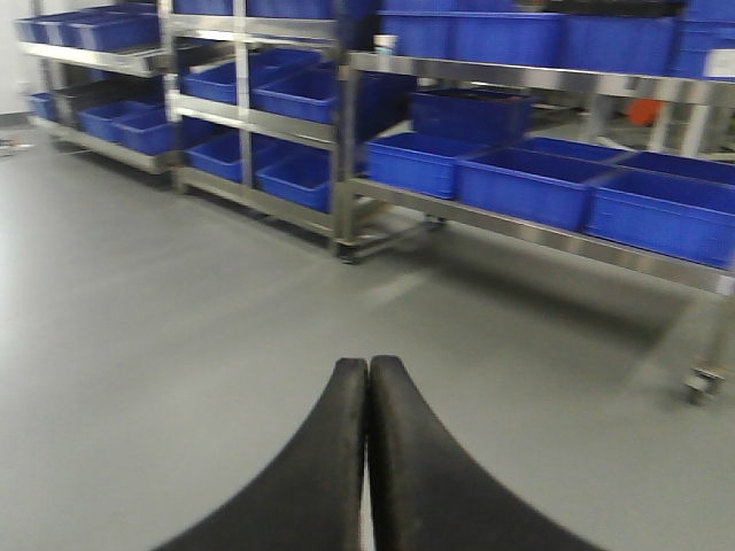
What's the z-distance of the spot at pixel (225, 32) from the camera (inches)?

Approximately 106.8 in.

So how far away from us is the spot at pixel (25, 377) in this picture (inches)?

Approximately 66.7 in.

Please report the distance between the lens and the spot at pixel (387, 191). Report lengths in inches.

Approximately 89.6 in.

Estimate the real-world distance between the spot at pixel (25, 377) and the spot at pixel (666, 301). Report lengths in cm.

Approximately 228.6 cm.

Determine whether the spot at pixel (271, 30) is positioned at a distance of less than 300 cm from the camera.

Yes.

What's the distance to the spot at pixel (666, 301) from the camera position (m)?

Approximately 2.286 m.

